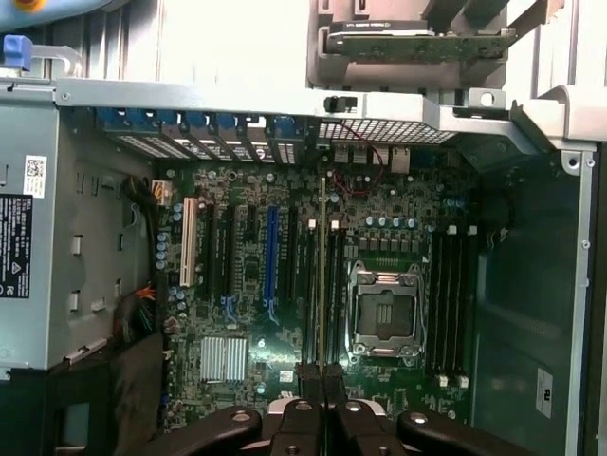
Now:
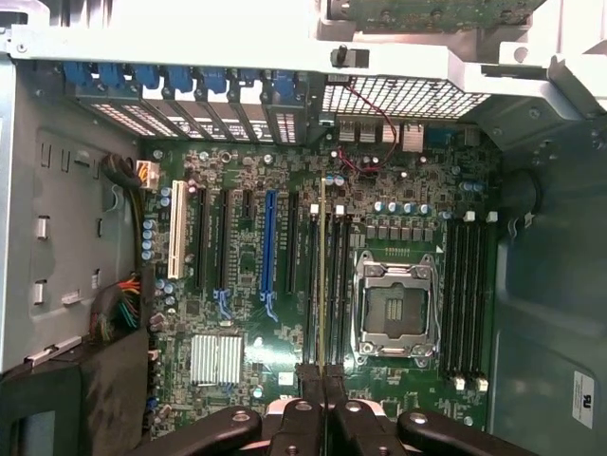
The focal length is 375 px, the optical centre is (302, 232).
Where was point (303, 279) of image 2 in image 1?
[301, 287]
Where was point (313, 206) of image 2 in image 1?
[311, 221]
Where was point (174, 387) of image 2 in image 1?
[186, 384]
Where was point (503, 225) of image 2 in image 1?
[482, 238]
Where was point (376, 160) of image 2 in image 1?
[367, 179]
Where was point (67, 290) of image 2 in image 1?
[95, 298]
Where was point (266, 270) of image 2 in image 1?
[269, 278]
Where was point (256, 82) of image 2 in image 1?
[260, 118]
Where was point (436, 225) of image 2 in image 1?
[422, 237]
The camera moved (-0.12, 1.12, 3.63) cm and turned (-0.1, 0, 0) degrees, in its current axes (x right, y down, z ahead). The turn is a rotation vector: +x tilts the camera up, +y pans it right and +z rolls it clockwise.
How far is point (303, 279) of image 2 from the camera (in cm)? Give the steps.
Match in image 1: (301, 287)
Lens distortion: small
With the camera's turn undone = (301, 287) rotated by (0.1, 0, 0) degrees = (301, 286)
Disparity in y = 286 − 279 = 7 px, too small to triangulate
Depth ≈ 34.2 cm
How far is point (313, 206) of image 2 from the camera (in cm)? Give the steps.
Match in image 1: (311, 221)
Lens distortion: small
With the camera's turn undone = (311, 221) rotated by (0.1, 0, 0) degrees = (311, 220)
Disparity in y = 220 − 206 = 14 px
Pixels from centre = 220 − 232 = -12 px
Depth = (focal length × move down − pixels from centre × move ahead) / disparity = (375 × 1.12 − (-12) × 3.63) / 14 = (420 − (-43.56)) / 14 = 463.56 / 14 = 33.1 cm
